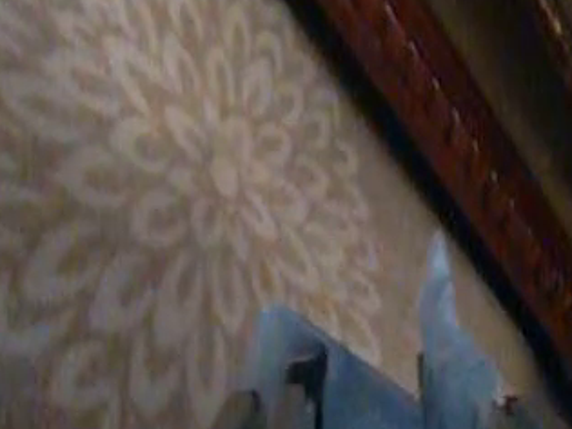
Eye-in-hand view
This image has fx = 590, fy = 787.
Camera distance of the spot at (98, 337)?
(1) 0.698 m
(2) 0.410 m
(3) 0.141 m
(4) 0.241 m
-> (2)
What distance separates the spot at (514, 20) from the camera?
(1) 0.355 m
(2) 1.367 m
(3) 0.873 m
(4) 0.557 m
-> (4)
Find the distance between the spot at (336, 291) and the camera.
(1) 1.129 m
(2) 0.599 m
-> (2)
